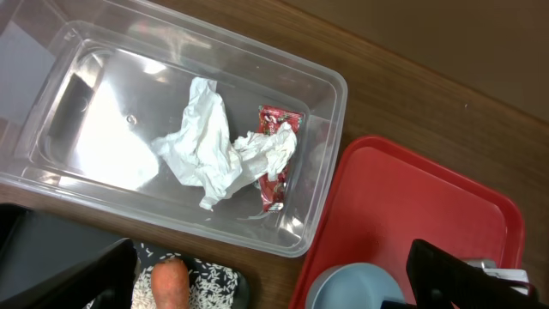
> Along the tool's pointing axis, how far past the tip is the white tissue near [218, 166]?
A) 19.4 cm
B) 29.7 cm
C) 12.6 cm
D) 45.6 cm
A
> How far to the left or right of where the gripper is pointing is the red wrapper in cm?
0.1 cm right.
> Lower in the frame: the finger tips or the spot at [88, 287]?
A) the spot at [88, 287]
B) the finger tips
A
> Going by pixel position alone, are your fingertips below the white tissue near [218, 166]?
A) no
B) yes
B
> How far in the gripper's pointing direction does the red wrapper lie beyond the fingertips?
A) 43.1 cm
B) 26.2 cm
B
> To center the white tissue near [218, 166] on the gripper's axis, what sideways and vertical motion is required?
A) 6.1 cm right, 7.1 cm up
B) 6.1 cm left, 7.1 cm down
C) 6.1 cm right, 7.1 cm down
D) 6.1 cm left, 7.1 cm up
B
